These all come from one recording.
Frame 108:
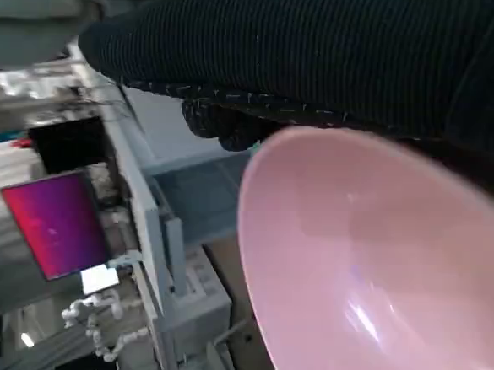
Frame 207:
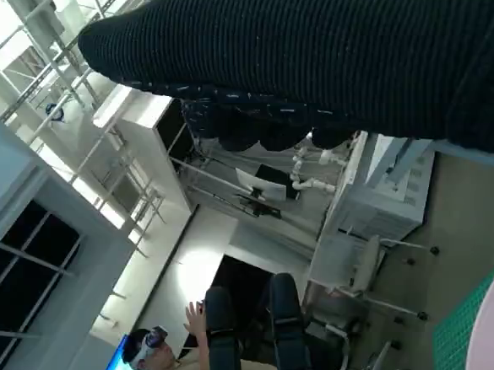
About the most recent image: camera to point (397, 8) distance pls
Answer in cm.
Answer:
About 6.3 cm
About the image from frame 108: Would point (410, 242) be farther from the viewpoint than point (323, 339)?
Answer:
Nope
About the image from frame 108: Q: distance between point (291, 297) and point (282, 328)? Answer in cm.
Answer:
About 1.7 cm
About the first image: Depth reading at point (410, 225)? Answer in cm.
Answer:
About 13.5 cm
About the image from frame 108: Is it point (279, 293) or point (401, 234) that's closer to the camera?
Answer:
Point (401, 234)
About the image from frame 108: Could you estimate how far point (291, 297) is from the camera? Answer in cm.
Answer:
About 17.9 cm
